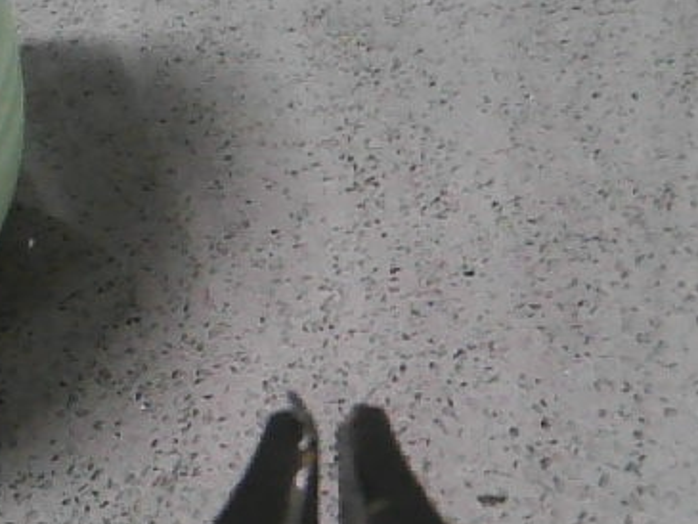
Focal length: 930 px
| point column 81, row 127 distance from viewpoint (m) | 0.323 |
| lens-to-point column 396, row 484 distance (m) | 0.093 |
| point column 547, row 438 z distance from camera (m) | 0.220 |
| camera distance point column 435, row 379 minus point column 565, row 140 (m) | -0.049 |
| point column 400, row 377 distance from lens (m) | 0.237 |
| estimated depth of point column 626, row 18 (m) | 0.319 |
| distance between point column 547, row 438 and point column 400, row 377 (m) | 0.039 |
